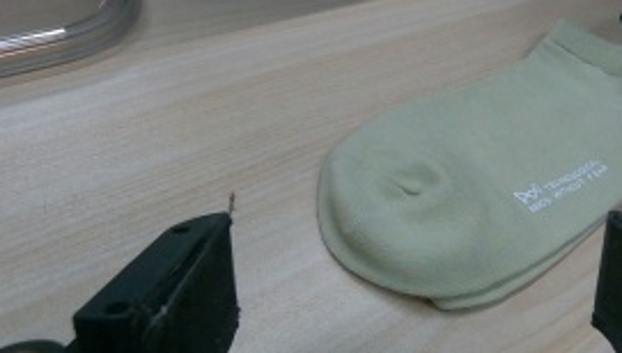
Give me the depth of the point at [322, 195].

about 6.5 inches

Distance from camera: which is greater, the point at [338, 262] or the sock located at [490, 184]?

the sock located at [490, 184]

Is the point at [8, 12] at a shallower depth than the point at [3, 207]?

no

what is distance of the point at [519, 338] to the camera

about 5.6 inches

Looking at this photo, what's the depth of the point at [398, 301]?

about 5.7 inches

